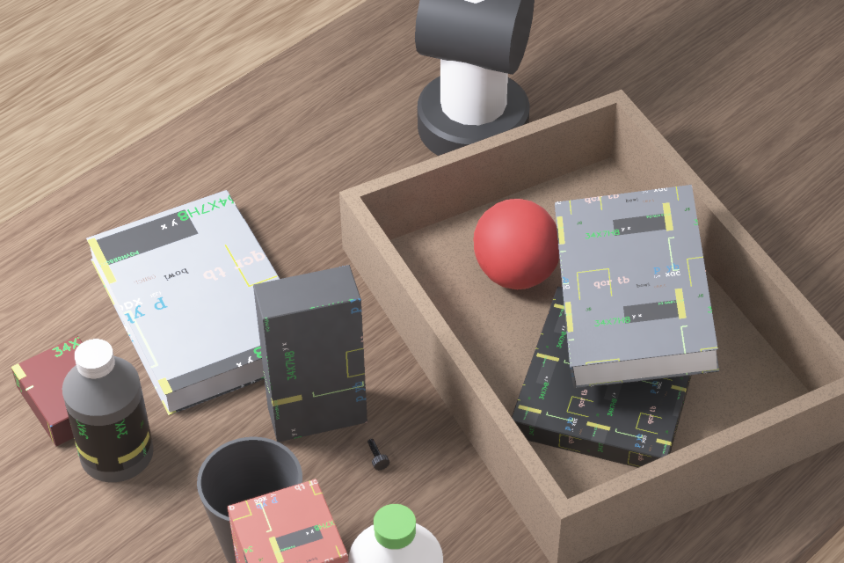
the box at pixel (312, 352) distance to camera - 1.4 metres
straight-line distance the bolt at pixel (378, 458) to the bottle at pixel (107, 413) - 0.2 metres
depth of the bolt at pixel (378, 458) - 1.4 metres
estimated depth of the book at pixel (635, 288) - 1.5 metres
